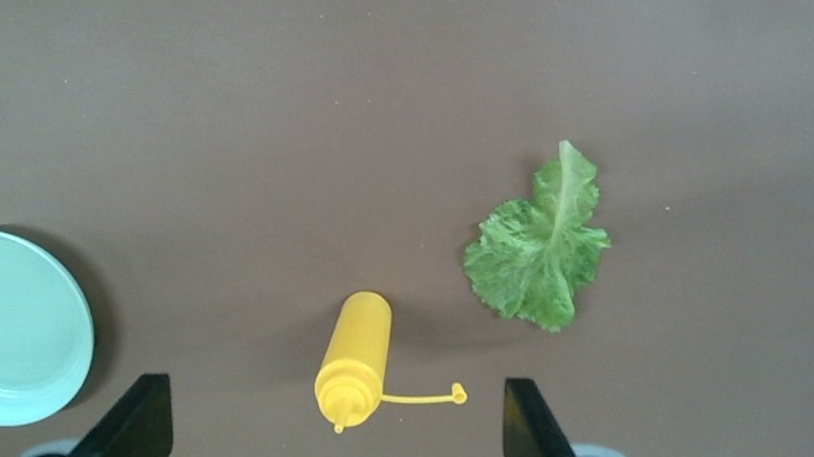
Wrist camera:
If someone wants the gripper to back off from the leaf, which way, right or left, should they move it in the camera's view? Left.
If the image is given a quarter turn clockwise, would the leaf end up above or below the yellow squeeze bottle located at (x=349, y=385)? Below.
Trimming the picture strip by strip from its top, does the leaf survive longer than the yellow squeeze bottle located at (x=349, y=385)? No.
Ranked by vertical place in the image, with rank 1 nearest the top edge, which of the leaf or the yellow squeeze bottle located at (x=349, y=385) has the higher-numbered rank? The yellow squeeze bottle.
